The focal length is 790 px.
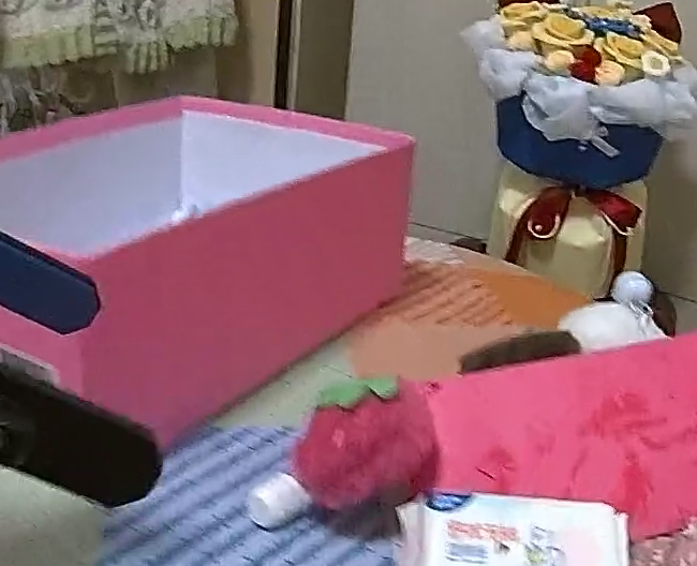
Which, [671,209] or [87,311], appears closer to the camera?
[87,311]

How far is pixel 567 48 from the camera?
2.655ft

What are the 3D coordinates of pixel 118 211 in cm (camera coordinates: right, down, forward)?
(-16.8, -5.6, 57.4)

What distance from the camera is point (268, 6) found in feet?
4.45

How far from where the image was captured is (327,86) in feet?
4.74

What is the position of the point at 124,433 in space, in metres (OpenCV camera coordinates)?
(-0.044, 0.029, 0.149)

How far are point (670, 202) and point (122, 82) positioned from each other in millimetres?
910

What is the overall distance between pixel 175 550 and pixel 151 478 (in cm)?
16.1

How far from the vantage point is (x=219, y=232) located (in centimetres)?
35.7

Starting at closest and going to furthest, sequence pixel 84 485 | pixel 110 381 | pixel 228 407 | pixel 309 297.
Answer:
1. pixel 84 485
2. pixel 110 381
3. pixel 228 407
4. pixel 309 297

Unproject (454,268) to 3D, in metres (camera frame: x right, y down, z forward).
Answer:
(0.083, -0.012, 0.630)

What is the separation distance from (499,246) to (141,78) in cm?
72.7

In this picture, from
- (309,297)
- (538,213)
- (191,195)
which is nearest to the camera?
(309,297)

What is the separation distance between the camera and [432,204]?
1212 millimetres

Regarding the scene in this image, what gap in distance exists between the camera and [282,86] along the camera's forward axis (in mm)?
1027

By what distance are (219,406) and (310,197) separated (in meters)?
0.12

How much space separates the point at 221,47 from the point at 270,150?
3.050ft

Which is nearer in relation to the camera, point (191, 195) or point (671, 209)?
point (191, 195)

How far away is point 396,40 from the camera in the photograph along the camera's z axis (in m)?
1.16

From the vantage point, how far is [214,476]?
13.75 inches

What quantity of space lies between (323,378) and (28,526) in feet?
0.62

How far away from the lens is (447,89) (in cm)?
114.7

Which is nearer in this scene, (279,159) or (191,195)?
(279,159)
